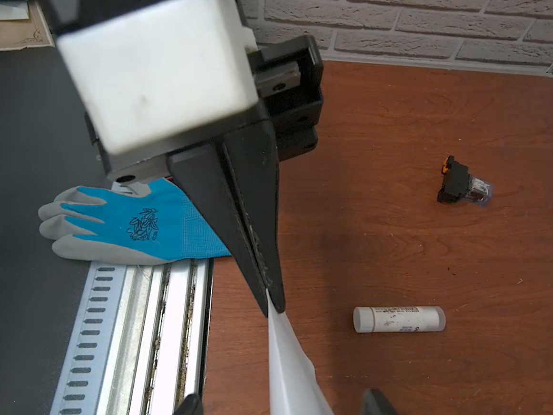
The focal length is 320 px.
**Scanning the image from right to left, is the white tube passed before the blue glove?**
yes

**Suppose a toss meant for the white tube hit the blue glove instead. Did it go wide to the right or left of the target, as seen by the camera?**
left

